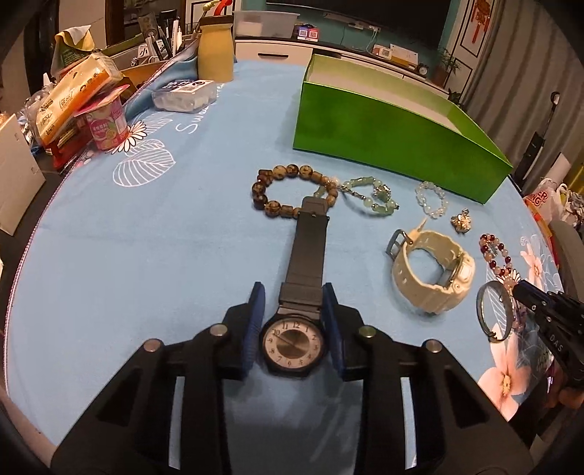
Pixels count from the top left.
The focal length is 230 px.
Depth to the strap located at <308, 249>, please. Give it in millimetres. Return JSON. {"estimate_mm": 129}
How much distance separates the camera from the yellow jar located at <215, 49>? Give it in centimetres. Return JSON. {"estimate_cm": 27.6}
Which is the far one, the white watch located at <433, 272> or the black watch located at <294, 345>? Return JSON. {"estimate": "white watch"}
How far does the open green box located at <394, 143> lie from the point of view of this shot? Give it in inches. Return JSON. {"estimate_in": 7.5}
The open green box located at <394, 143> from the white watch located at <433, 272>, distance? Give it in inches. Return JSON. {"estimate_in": 5.0}
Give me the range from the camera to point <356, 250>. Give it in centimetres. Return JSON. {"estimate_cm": 15.5}
